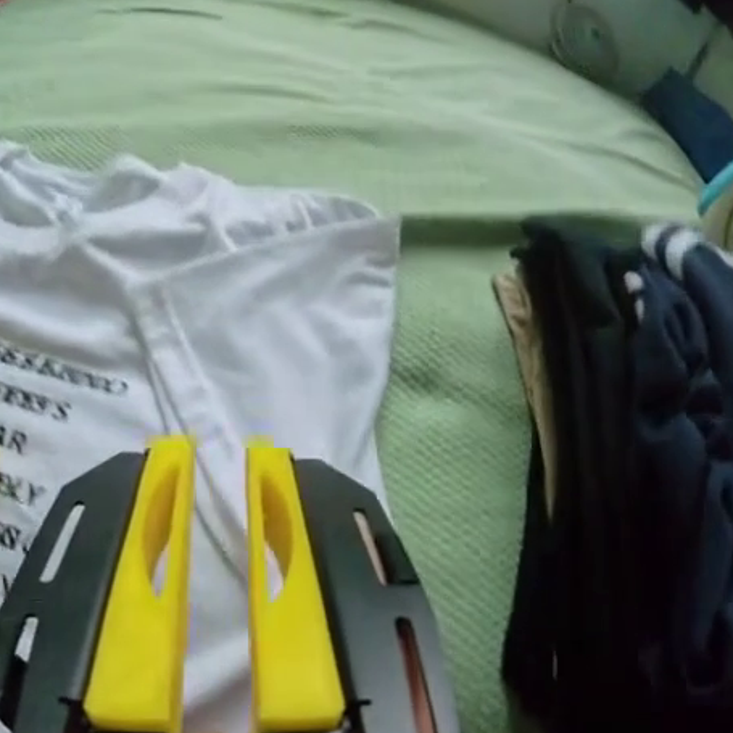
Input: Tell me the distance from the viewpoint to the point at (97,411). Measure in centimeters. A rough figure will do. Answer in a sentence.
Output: From where the picture was taken, the point at (97,411) is about 23 centimeters away.
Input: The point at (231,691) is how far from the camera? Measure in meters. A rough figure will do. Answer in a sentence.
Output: The range from the camera to the point at (231,691) is 0.18 meters.
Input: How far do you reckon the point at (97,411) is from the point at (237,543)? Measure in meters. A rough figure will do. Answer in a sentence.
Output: In the real scene, the point at (97,411) and the point at (237,543) are separated by 0.11 meters, point to point.
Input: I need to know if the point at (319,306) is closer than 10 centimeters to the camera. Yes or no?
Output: no
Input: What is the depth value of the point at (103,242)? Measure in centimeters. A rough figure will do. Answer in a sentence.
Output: From the viewpoint of this photo, the point at (103,242) is 27 centimeters away.
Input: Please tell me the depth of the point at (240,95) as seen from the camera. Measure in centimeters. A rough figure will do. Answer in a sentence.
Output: The range from the camera to the point at (240,95) is 46 centimeters.
